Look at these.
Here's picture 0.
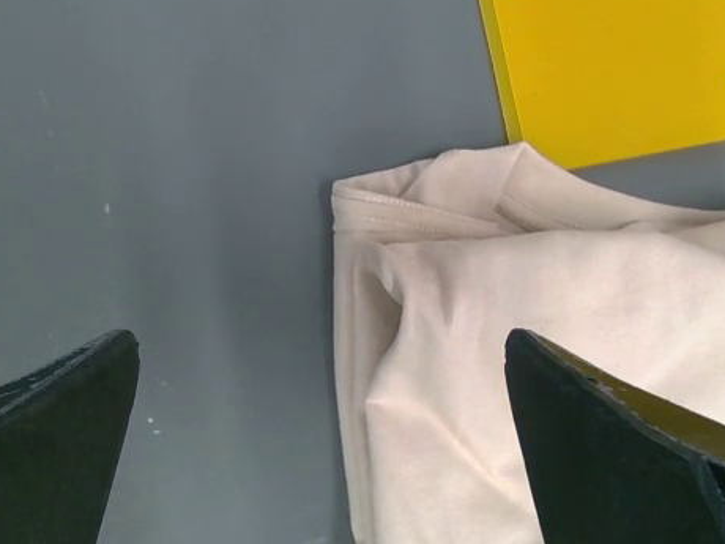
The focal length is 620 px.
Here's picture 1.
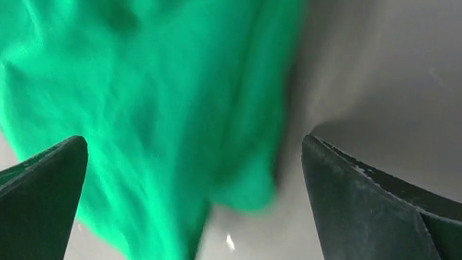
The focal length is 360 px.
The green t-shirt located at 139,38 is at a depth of 5.4 inches.
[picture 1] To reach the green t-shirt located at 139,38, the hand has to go left.
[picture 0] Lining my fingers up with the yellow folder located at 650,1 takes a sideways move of 5.9 inches right.
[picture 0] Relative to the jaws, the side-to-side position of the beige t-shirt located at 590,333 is 3.9 inches right.
